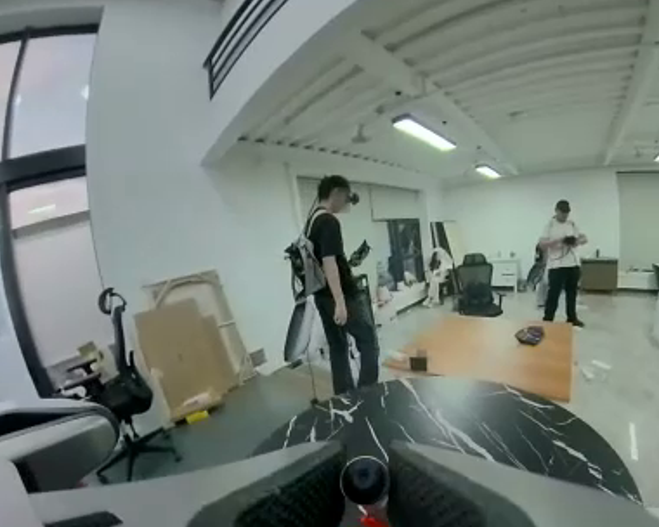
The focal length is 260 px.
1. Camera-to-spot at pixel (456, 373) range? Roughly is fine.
1.2 m.
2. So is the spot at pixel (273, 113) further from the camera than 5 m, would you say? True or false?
False
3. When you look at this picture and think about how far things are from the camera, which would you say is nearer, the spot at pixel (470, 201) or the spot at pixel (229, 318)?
The spot at pixel (229, 318), by the look of it.
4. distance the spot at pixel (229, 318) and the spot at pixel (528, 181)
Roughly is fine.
It's about 5.9 m.
